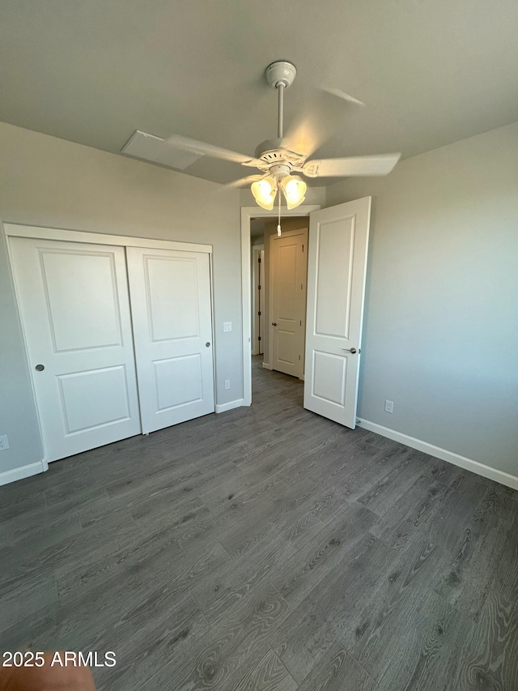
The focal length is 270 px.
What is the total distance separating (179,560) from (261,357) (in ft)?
15.4

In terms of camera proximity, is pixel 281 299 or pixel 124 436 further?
pixel 281 299

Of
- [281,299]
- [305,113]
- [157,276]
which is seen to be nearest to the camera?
[305,113]

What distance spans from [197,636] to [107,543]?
2.55ft

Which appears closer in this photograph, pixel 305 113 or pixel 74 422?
pixel 305 113

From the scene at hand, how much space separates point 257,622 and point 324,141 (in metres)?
2.98

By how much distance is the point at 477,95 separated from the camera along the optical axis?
161cm

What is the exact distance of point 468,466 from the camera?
2.27 m

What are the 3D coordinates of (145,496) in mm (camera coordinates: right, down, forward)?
(-839, 1117, 2006)

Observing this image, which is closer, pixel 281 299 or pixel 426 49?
pixel 426 49

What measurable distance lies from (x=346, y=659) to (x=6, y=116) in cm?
350

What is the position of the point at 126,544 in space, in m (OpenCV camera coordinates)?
(-0.79, 1.19, 1.63)

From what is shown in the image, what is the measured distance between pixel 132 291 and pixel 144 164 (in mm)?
1126

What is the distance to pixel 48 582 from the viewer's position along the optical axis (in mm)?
1412

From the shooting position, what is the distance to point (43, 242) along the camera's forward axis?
6.97 feet

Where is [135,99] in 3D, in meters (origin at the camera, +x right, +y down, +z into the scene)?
(-0.74, -1.48, 1.64)

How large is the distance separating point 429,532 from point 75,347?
297cm

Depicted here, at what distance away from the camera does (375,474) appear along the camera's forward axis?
7.30ft

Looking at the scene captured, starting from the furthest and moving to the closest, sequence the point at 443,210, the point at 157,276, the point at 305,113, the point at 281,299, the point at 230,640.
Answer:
the point at 281,299 > the point at 157,276 > the point at 443,210 > the point at 305,113 > the point at 230,640

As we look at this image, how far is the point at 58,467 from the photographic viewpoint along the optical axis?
7.60ft

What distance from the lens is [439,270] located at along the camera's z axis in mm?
2281

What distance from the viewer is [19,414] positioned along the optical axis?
213 centimetres

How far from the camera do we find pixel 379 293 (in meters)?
2.69
